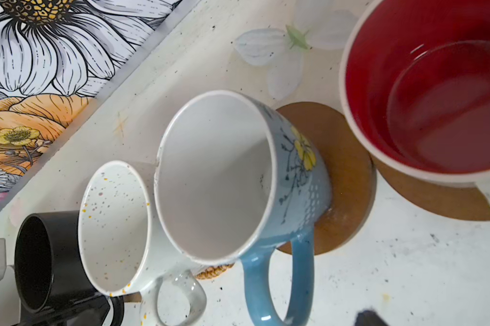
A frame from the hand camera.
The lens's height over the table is 239 millimetres.
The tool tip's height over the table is 160 millimetres.
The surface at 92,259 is 95 millimetres above the table.
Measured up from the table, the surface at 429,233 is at 0 millimetres.
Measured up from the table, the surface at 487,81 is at 19 millimetres.
